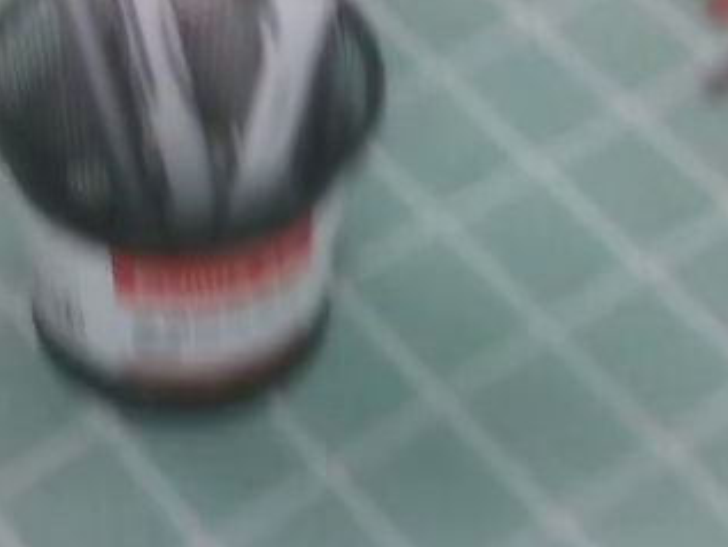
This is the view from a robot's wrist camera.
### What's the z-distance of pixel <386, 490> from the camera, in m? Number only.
0.367

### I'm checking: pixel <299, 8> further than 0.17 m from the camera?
yep

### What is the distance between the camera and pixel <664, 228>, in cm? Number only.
42.7

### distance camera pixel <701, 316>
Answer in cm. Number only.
41.0

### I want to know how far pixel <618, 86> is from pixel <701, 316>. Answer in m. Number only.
0.089

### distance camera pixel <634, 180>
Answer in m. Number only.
0.436

